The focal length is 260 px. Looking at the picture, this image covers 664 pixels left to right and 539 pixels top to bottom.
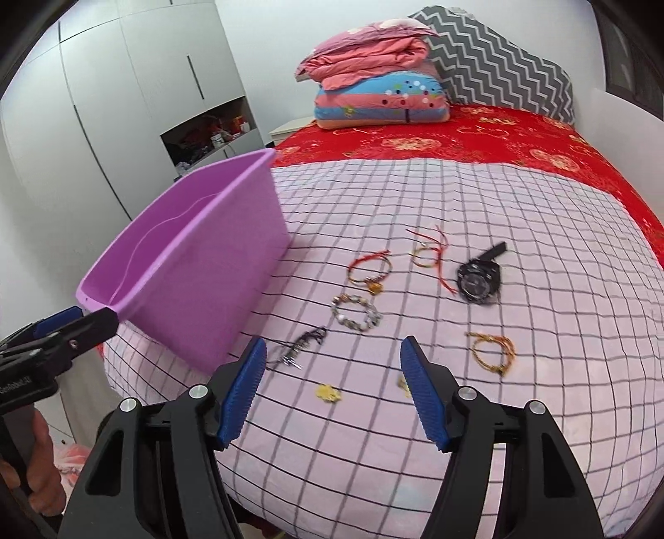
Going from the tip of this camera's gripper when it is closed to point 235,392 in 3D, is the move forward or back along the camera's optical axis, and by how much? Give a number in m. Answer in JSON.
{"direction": "back", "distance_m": 0.052}

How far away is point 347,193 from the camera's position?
23.38 inches

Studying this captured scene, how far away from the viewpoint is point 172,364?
0.352 metres

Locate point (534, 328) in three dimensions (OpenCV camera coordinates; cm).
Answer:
(26.8, 6.1, 26.0)

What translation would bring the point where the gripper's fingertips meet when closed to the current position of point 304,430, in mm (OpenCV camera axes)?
(-34, 132, 124)

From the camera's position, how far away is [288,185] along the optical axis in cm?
71.1

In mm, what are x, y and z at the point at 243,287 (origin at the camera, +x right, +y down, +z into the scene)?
(-133, 7, 362)

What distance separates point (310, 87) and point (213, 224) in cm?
212.3

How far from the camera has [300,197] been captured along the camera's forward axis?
62.6 centimetres

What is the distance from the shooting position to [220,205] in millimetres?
269

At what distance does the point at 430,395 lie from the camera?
0.077 m

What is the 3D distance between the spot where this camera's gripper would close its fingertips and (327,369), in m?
0.187

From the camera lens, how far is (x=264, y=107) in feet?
6.417

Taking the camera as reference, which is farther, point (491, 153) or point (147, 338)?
point (491, 153)

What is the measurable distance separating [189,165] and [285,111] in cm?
99.8

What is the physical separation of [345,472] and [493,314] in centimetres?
27.0

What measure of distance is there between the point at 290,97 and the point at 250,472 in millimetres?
2475

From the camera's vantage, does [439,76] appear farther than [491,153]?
Yes

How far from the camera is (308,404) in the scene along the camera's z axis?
27.6cm

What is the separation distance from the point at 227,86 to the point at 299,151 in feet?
5.284

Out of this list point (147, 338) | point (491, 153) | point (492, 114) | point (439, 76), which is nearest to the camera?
point (147, 338)

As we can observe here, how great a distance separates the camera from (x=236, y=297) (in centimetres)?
34.7

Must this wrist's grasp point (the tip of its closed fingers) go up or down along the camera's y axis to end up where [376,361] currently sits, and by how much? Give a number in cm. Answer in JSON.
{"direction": "down", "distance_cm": 5.9}

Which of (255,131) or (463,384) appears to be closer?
(463,384)

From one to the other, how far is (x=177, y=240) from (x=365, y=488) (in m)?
0.320

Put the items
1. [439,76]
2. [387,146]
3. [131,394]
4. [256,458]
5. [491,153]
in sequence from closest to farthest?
[256,458]
[131,394]
[491,153]
[387,146]
[439,76]

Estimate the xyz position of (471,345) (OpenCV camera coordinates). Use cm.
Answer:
(17.0, 7.7, 27.5)
